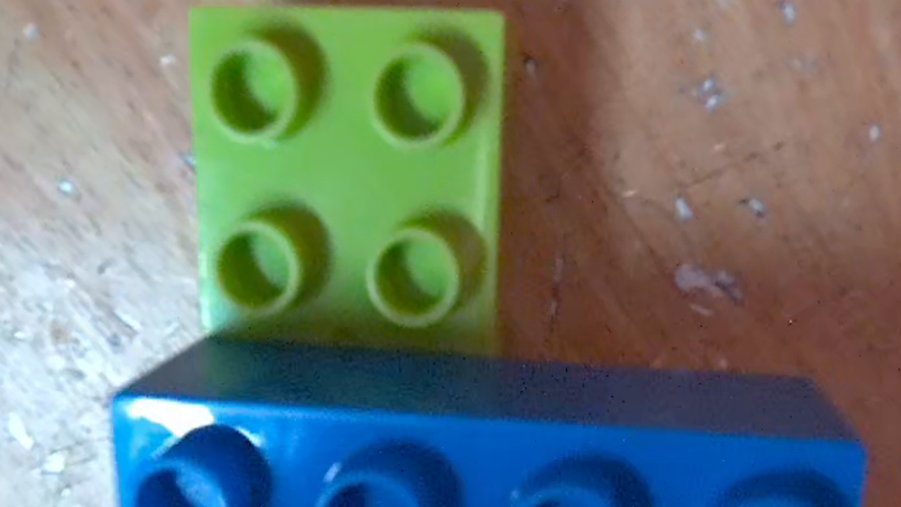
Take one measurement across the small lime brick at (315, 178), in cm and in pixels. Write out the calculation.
Real span ≈ 3.1 cm
Edges: (194, 176), (499, 182)
Span in pixels = √((499 - 194)² + (182 - 176)²) = 305 px
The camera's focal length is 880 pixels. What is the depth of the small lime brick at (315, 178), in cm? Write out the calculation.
Distance = focal length · real span / span in pixels = 880 · 3.1 / 305 = 8.9 cm
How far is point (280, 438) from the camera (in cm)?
7.4
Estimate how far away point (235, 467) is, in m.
0.073
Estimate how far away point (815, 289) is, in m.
0.112
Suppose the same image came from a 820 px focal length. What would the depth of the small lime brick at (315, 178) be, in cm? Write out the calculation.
Distance = focal length · real span / span in pixels = 820 · 3.1 / 305 = 8.3 cm
